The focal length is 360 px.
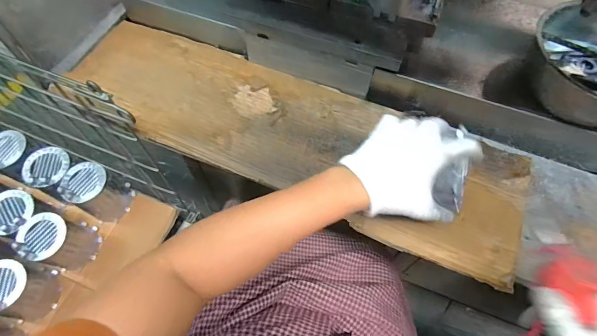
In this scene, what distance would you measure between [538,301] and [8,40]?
29.27 inches

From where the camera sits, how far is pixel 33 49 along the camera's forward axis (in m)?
0.600

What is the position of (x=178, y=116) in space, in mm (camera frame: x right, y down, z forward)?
(-188, -81, 558)

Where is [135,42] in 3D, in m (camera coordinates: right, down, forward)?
(-0.294, -0.227, 0.641)

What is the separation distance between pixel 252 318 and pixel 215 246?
0.216m

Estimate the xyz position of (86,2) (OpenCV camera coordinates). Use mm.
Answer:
(-395, -308, 666)

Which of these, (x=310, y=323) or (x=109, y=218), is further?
(x=109, y=218)

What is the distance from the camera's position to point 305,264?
61.0cm

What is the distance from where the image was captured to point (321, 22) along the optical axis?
0.536 metres

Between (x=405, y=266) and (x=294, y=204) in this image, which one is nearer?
(x=294, y=204)

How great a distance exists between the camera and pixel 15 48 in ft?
1.728

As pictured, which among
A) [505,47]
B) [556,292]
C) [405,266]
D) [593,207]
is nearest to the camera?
[556,292]

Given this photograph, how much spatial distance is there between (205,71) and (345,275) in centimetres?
42.3

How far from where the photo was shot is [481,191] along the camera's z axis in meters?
0.500

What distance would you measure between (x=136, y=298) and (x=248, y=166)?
0.872 ft

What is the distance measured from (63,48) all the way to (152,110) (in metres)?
0.262

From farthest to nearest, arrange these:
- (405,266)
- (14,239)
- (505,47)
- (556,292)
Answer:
(405,266), (14,239), (505,47), (556,292)

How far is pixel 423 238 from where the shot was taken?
0.468 metres

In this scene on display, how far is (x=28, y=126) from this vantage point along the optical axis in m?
0.765

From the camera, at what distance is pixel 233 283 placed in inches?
13.72

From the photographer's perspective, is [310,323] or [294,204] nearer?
[294,204]

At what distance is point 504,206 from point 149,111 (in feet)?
1.771

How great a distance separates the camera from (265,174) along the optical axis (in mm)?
521
